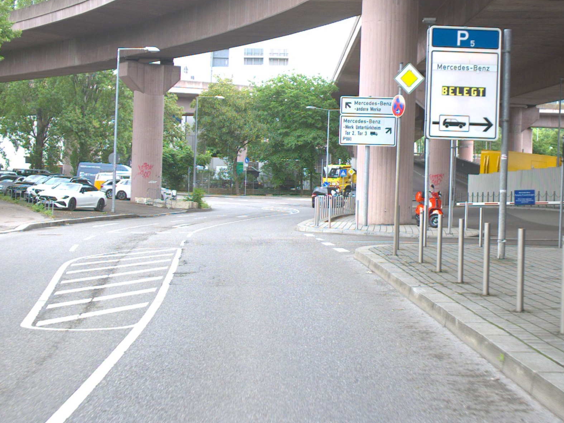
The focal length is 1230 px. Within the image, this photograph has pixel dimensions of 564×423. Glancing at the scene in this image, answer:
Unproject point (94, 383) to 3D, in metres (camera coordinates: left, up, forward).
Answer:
(1.45, -1.32, 9.53)

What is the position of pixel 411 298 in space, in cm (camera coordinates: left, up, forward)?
(-179, -119, 1693)

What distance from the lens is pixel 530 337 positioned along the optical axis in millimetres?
11275

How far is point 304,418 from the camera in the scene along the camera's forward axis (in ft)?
27.0

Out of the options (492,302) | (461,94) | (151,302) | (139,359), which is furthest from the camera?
(461,94)

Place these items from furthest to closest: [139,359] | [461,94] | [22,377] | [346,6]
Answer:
[346,6]
[461,94]
[139,359]
[22,377]

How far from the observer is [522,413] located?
27.8 ft

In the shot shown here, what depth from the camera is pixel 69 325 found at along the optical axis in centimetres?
1341

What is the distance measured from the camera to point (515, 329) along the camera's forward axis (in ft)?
39.0

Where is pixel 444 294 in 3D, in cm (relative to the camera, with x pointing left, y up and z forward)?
(-208, -105, 1576)

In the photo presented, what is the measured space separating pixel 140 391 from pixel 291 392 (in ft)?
3.74

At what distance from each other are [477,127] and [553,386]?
14.6 metres

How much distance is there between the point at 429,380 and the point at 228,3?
2263 inches

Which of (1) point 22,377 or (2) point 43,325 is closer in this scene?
(1) point 22,377

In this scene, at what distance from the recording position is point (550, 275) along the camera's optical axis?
19.6m

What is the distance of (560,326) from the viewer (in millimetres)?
12317

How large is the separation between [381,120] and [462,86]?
60.8 feet

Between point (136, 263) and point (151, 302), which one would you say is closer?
point (151, 302)

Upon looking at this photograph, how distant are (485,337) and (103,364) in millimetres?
3597

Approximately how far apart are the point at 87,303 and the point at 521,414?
8.47 metres

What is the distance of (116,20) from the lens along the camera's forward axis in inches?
3097

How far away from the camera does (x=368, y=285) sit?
61.5ft

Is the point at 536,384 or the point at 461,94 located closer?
the point at 536,384
